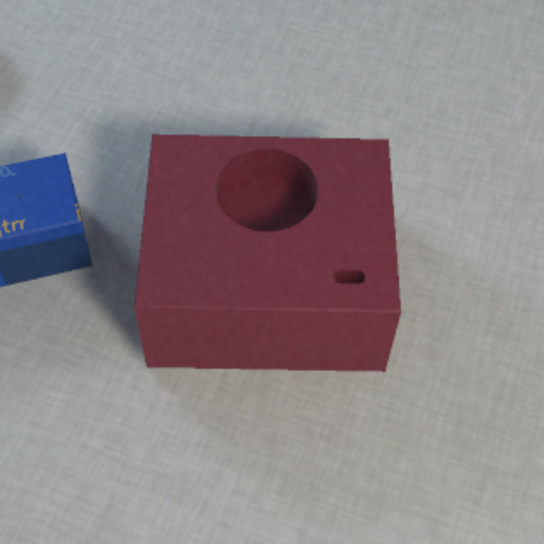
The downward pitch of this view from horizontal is 58 deg.
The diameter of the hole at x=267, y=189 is 33 millimetres.
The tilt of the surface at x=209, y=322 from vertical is 0 deg.
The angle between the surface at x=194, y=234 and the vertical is 90 deg.
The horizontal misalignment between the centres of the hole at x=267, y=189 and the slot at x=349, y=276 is 42 millimetres.
